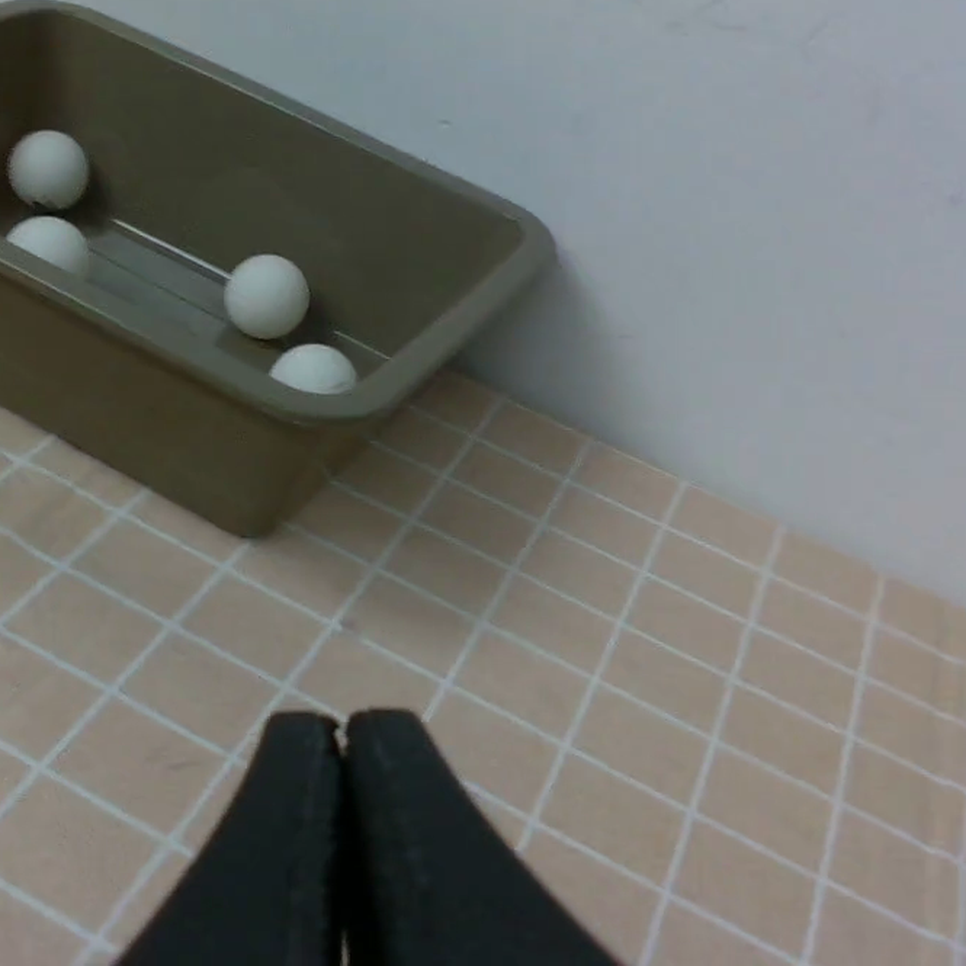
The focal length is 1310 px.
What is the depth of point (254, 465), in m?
0.48
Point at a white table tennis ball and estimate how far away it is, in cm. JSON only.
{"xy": [266, 288], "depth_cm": 61.7}
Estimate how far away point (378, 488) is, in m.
0.57
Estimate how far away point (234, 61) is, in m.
0.65
